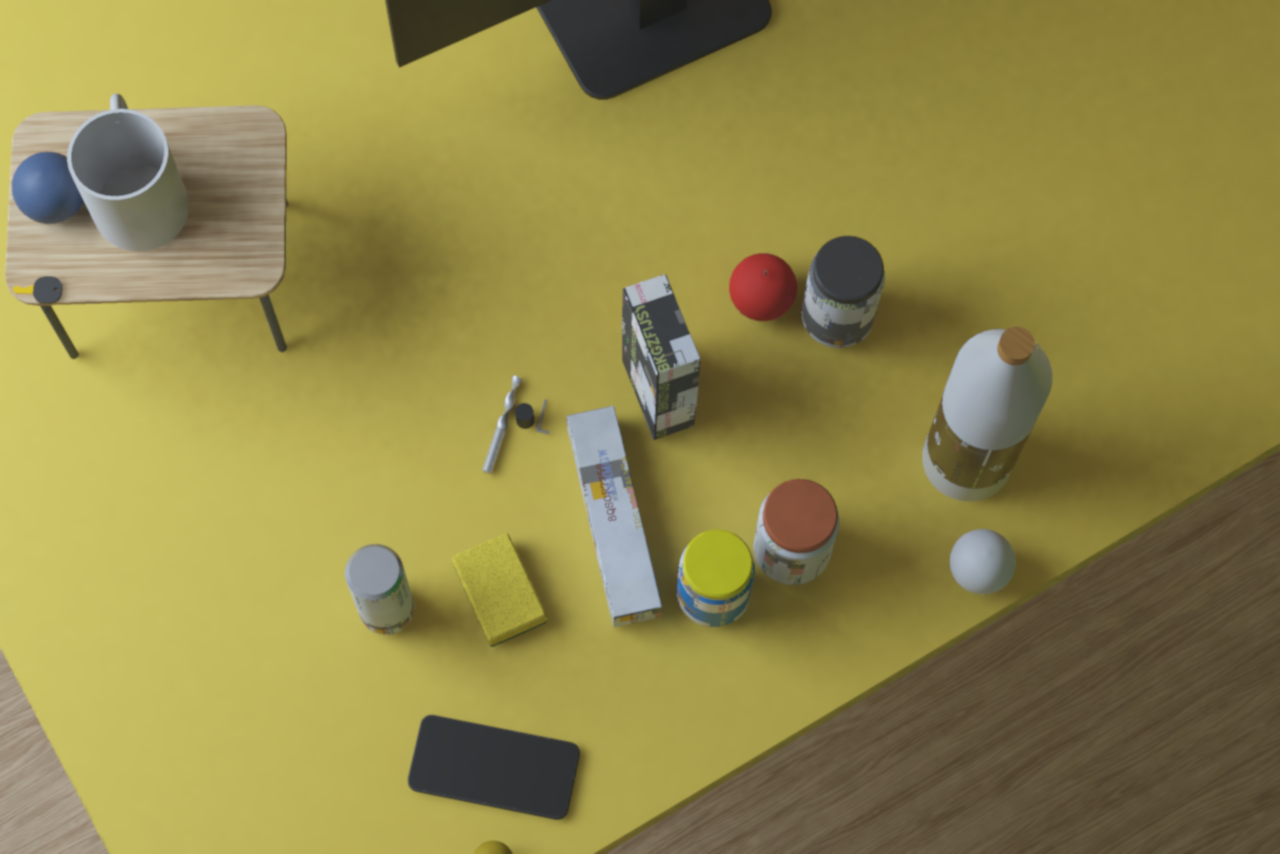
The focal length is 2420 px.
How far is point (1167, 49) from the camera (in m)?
2.52
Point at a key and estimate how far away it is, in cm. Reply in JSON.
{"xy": [43, 290], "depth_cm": 221.8}
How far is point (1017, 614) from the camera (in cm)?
319.3
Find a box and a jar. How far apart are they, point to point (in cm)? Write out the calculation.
Box: pixel (614, 516), depth ≈ 230.5 cm
Jar: pixel (843, 291), depth ≈ 229.1 cm
Gap across the image ≈ 30.5 cm
Depth gap = 230.5 − 229.1 = 1.4 cm
Straight-line distance = √(gap across the image² + depth gap²) = √(30.5² + 1.4²) = 30.5 cm
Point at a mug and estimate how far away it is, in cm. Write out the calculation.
Pixel: (126, 167)
Edges: (98, 114), (161, 245)
Apparent size = √((161 − 98)² + (245 − 114)²) = 145 px
Real size ≈ 13.5 cm
Depth = focal length × real size / apparent size = 2420 × 13.5 / 145 = 225.3 cm
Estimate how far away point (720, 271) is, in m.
2.43
